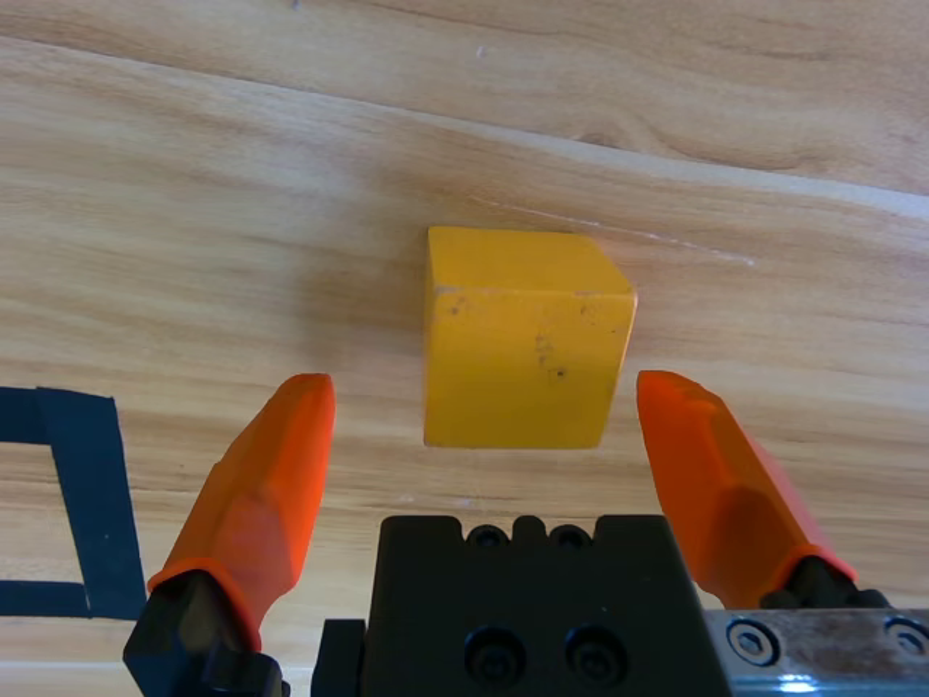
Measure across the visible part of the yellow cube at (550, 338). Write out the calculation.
Real size ≈ 4.0 cm
Endpoints: (425, 337), (628, 339)
Apparent size = √((628 - 425)² + (339 - 337)²) = 203 px
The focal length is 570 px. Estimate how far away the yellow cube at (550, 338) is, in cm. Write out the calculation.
Depth = focal length × real size / apparent size = 570 × 4.0 / 203 = 11.2 cm
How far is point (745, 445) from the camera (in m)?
0.110
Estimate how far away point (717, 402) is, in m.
0.121
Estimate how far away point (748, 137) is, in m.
0.133
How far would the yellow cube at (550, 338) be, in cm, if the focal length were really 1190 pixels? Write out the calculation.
Depth = focal length × real size / apparent size = 1190 × 4.0 / 203 = 23.4 cm
